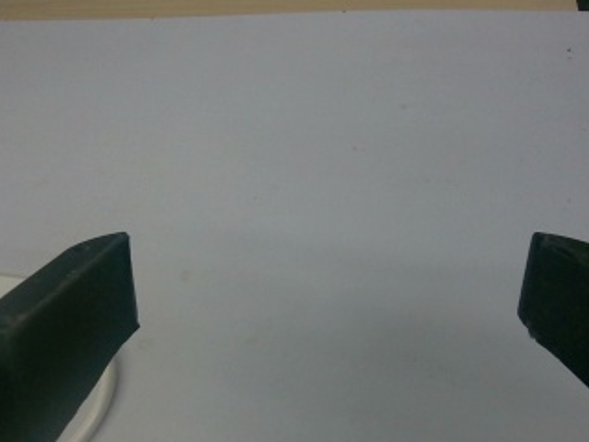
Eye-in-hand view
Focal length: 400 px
How far are the surface at (380, 225) and the surface at (234, 104) from each other, in millimeters? -> 158 mm
Find the depth of the surface at (450, 133). I need it in millimeters. -> 266 mm
Give me the depth of the surface at (144, 339). I need it in millimeters. -> 215 mm
What depth would a depth sensor at the camera report for the surface at (380, 225), in millimeters? -> 234 mm
Tell me the distance between the camera and the surface at (214, 238). I need it in millimeters. -> 246 mm
What's the camera's distance to the surface at (91, 144), in millimeters? -> 314 mm
